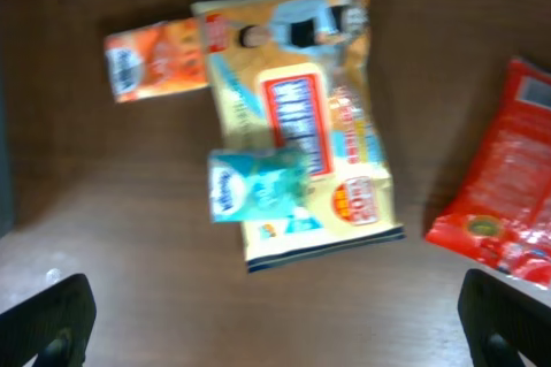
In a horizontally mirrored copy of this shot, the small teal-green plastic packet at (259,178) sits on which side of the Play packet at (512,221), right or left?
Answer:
Right.
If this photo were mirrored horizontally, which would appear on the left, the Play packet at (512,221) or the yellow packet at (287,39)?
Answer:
The Play packet.
